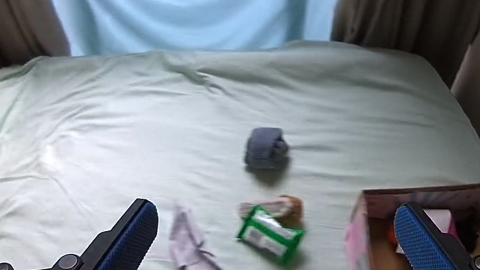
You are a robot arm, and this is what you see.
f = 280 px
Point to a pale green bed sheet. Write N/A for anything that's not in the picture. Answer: (93,126)
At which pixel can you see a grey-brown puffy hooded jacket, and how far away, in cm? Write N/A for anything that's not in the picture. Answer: N/A
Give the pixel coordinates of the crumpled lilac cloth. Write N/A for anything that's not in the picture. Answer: (190,242)
